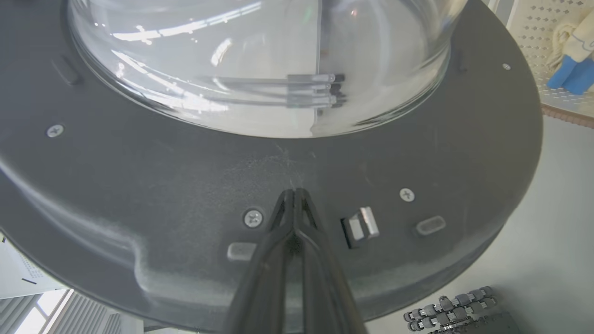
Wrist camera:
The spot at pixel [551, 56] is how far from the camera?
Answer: 12.3 in
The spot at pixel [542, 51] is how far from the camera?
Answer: 12.4 in
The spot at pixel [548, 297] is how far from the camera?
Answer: 14.7 in
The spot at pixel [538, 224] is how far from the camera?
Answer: 15.4 in
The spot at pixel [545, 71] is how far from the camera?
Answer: 12.5 in
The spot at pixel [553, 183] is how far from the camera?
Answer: 14.5 in
